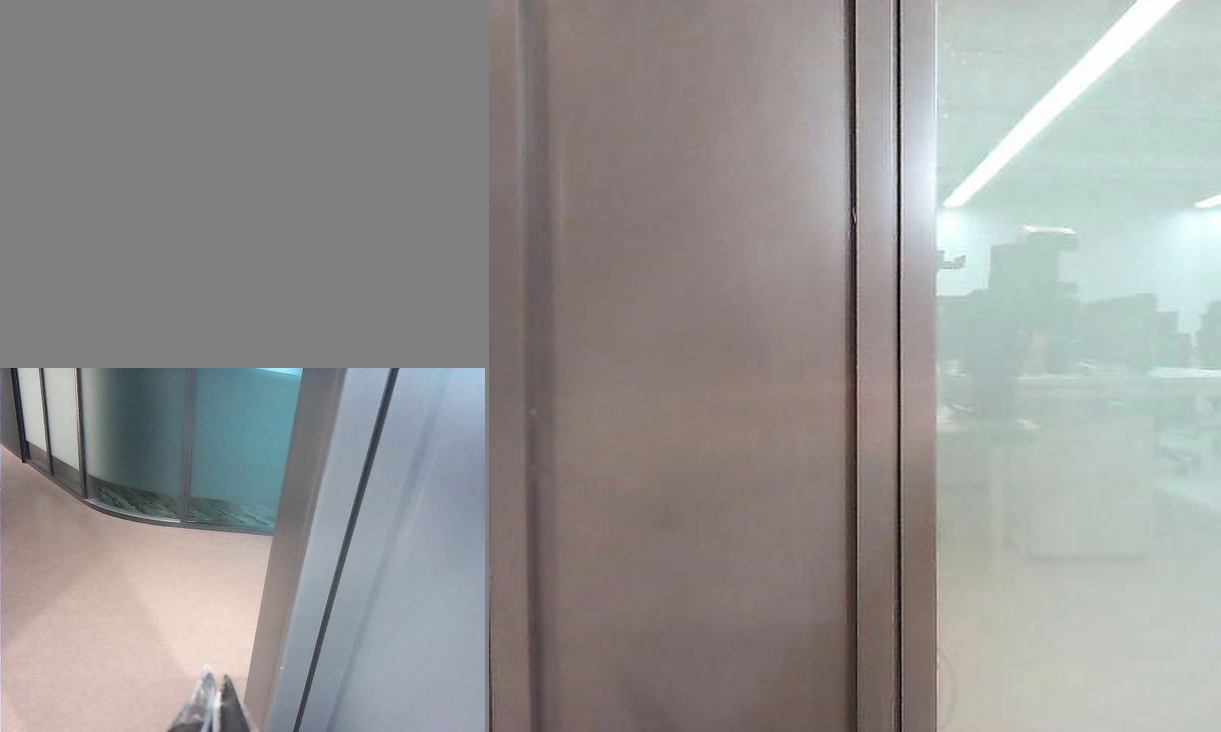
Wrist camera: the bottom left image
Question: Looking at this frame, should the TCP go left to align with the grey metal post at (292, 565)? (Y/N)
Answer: N

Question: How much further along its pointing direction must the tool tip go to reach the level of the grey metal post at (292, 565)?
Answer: 13.9 cm

